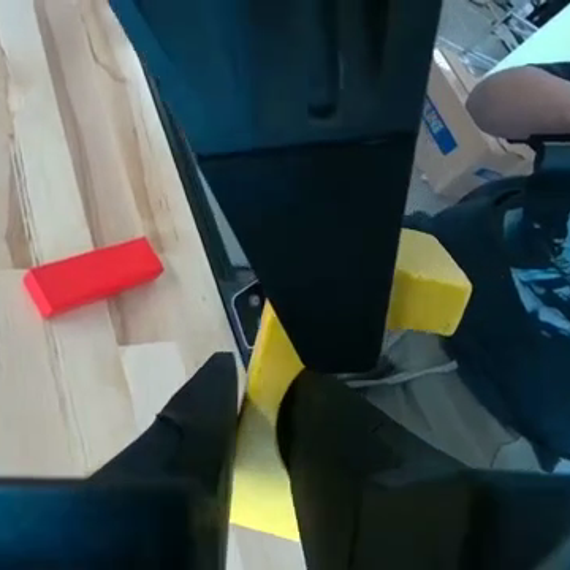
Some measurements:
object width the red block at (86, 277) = 3.1 cm
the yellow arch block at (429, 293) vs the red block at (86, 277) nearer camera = the yellow arch block
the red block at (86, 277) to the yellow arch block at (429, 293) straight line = 26.5 cm
